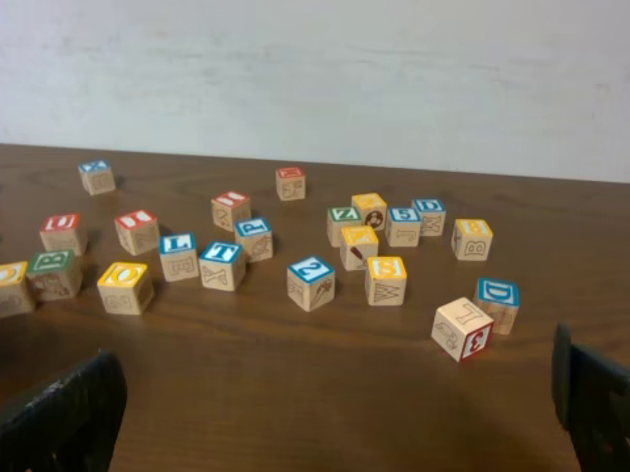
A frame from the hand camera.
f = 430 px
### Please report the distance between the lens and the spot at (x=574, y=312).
Maybe 34.5 centimetres.

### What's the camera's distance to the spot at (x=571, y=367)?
Roughly 8.7 centimetres.

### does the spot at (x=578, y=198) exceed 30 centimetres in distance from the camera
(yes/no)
Yes.

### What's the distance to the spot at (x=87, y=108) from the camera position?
Around 61.5 centimetres.

